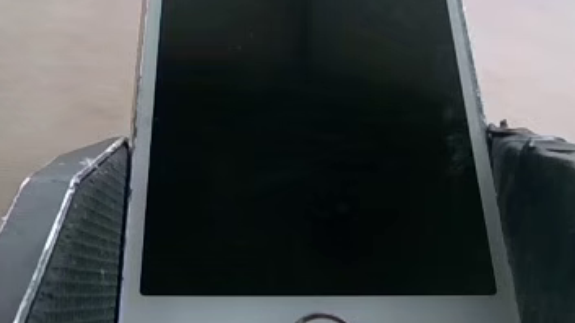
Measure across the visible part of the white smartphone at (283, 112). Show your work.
Physical size ~ 5.4 cm
Opposite edges: (136, 112), (481, 112)
Size in pixels = 481 - 136 = 345 px
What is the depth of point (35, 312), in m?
0.061
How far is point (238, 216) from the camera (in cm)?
9.4
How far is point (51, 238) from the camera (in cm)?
6.7
